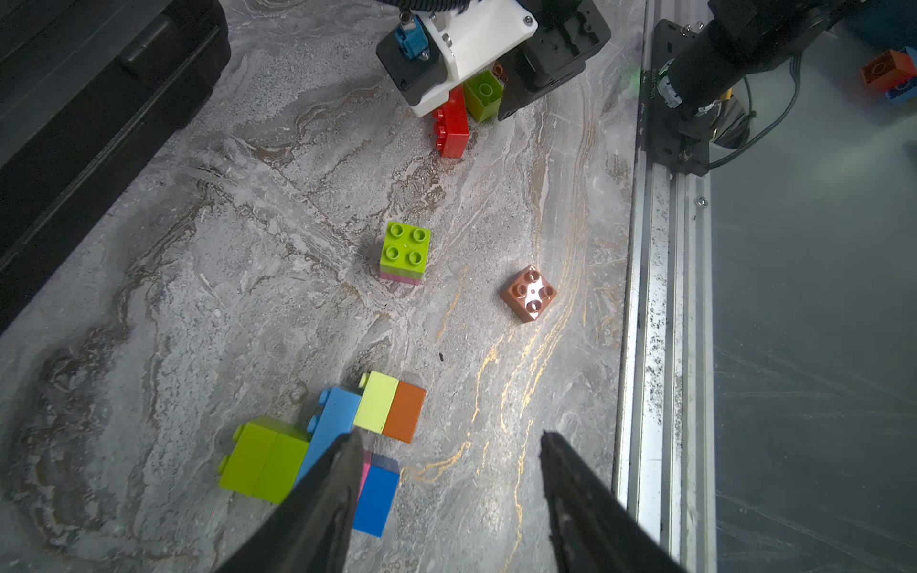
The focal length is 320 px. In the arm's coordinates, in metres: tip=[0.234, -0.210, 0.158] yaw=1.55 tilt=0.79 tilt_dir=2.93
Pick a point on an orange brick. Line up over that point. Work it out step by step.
Orange brick: at (402, 419)
Where the gripper would land: (417, 412)
Gap right in the image ≈ -0.009 m
Gap up in the image ≈ -0.003 m
Image right, in the arm's axes = (cos(yaw), sin(yaw)) = (cos(1.55), sin(1.55)) = (0.021, 1.000)
Image up, in the arm's axes = (-sin(yaw), cos(yaw)) = (-1.000, 0.021)
Move = gap right · image right + gap up · image up = -0.009 · (0.021, 1.000) + (-0.003) · (-1.000, 0.021) = (0.003, -0.009) m
New position = tip + move = (0.234, -0.210) + (0.003, -0.009) = (0.237, -0.219) m
Length of the move = √(0.003² + (-0.009)²) = 0.009 m
Lined up before the move (within 0.02 m)? 0.009 < 0.02, so yes
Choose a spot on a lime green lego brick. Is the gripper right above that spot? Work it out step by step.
Lime green lego brick: at (377, 385)
Where the gripper would land: (417, 412)
Gap right in the image ≈ -0.025 m
Gap up in the image ≈ 0.015 m
Image right, in the arm's axes = (cos(yaw), sin(yaw)) = (cos(1.55), sin(1.55)) = (0.021, 1.000)
Image up, in the arm's axes = (-sin(yaw), cos(yaw)) = (-1.000, 0.021)
Move = gap right · image right + gap up · image up = -0.025 · (0.021, 1.000) + 0.015 · (-1.000, 0.021) = (-0.016, -0.025) m
New position = tip + move = (0.234, -0.210) + (-0.016, -0.025) = (0.218, -0.235) m
Length of the move = √((-0.016)² + (-0.025)²) = 0.030 m
Lined up (within 0.02 m)? 0.030 ≥ 0.02, so no
